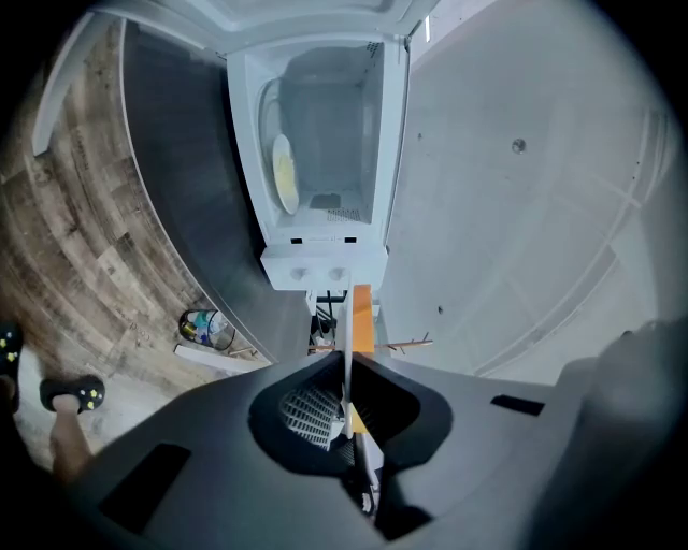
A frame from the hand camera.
The difference in camera distance, the surface at column 447, row 305 minus the surface at column 398, row 134, is 11 feet.
Measured from the camera, the closer of the surface at column 487, row 338 and the open microwave seen at column 323, row 152 is the open microwave seen at column 323, row 152.
Seen from the camera, the surface at column 432, row 357 lies further off than the surface at column 275, row 139 by about 11 feet.
The vector from the open microwave seen at column 323, row 152 to the surface at column 398, row 134 has a length of 1 foot.
The depth of the surface at column 415, row 324 is 15 feet.
distance from the surface at column 275, row 139 to the surface at column 415, row 324 is roughly 17 feet
Measured from the camera, the surface at column 432, row 198 is 12 feet away.
